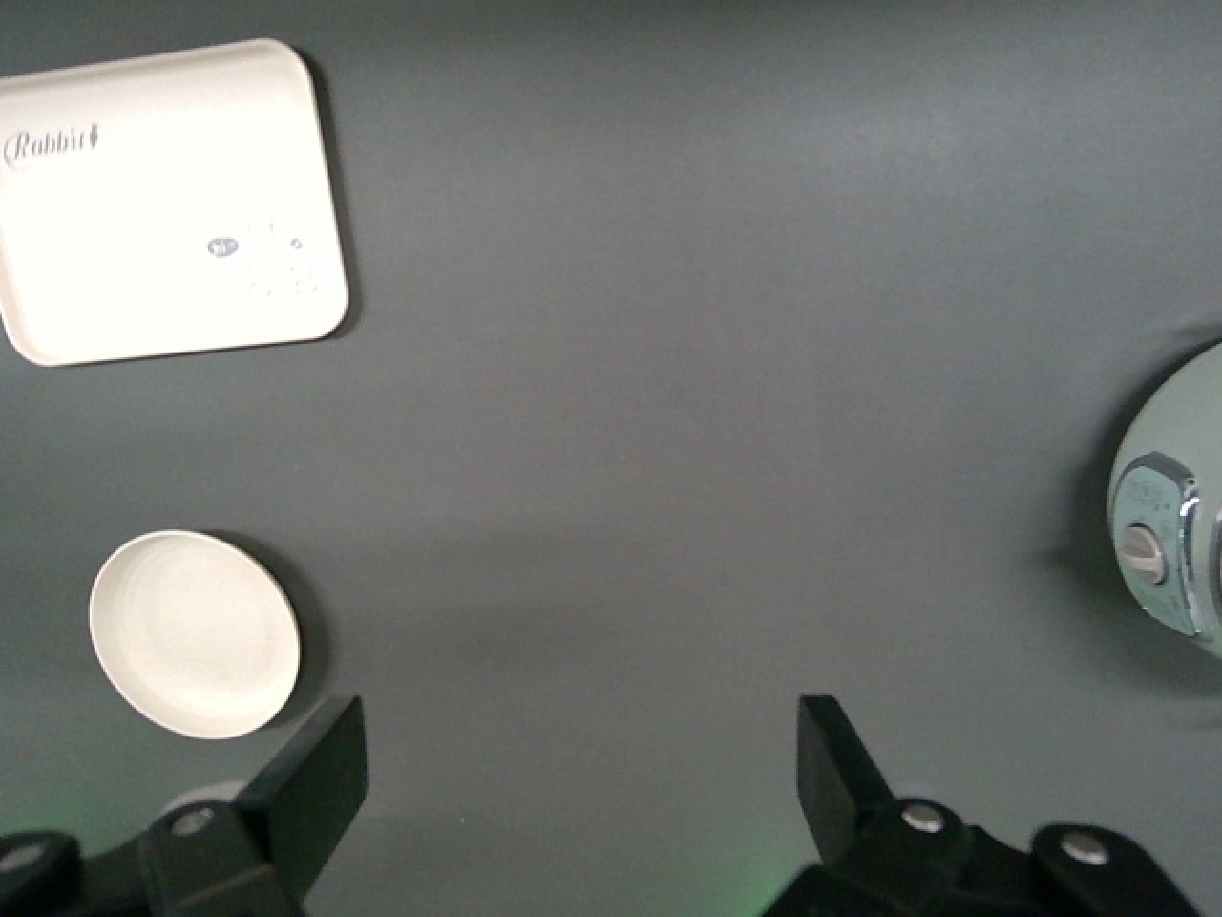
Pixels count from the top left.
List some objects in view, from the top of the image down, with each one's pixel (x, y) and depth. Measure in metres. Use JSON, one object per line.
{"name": "white rectangular tray", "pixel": [180, 201], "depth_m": 0.588}
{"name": "white round plate", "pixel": [189, 629], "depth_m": 0.670}

